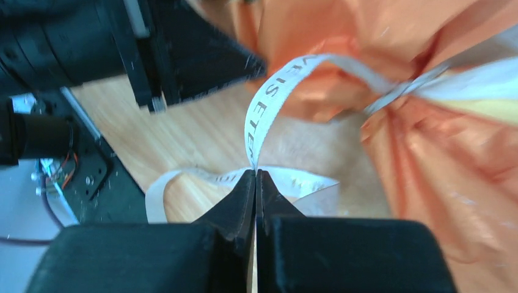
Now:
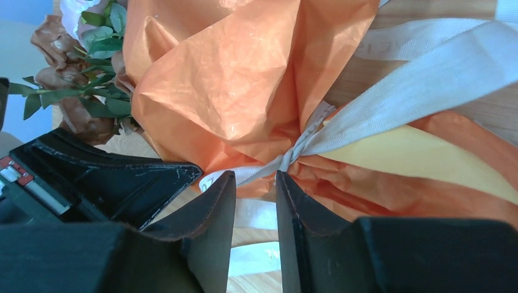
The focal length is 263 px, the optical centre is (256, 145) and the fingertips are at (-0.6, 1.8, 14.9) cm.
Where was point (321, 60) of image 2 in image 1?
[483, 16]
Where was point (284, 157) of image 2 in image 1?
[399, 85]
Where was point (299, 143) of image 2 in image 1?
[420, 80]
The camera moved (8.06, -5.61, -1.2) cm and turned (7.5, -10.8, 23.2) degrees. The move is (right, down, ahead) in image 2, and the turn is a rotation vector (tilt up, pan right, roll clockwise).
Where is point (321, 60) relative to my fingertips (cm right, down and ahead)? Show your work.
In image 1: (483, 16)
Lens distortion: small
Corrected for the turn = (483, 16) rotated by (-7.5, 10.8, -23.2) degrees = (485, -57)
Shift in x = 485 − 321 = 164 px
Pixels from centre = 485 − 256 = 229 px
Depth = (focal length × move right − pixels from centre × move ahead) ÷ shift = (263 × 8.06 − 229 × (-1.2)) ÷ 164 = (2119.78 − (-274.8)) ÷ 164 = 2394.58 ÷ 164 = 14.6 cm
Right of the camera = (x − centre x) × depth ÷ focal length = (321 − 256) × 14.6 ÷ 263 = 3.6 cm
Down from the camera = (y − centre y) × depth ÷ focal length = (60 − 145) × 14.6 ÷ 263 = -4.7 cm
Offset = (right, down, depth) − fingertips = (3.6, -4.7, 14.6) − (-0.6, 1.8, 14.9) = (4.2, -6.5, -0.3) cm
Would closing now pinch that exact spot? no
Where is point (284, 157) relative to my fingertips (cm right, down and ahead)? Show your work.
In image 1: (399, 85)
Lens distortion: small
Corrected for the turn = (399, 85) rotated by (-7.5, 10.8, -23.2) degrees = (430, 49)
Shift in x = 430 − 284 = 146 px
Pixels from centre = 430 − 256 = 174 px
Depth = (focal length × move right − pixels from centre × move ahead) ÷ shift = (263 × 8.06 − 174 × (-1.2)) ÷ 146 = (2119.78 − (-208.8)) ÷ 146 = 2328.58 ÷ 146 = 15.9 cm
Right of the camera = (x − centre x) × depth ÷ focal length = (284 − 256) × 15.9 ÷ 263 = 1.7 cm
Down from the camera = (y − centre y) × depth ÷ focal length = (157 − 145) × 15.9 ÷ 263 = 0.7 cm
Offset = (right, down, depth) − fingertips = (1.7, 0.7, 15.9) − (-0.6, 1.8, 14.9) = (2.3, -1.1, 1.0) cm
Would closing now pinch that exact spot? no
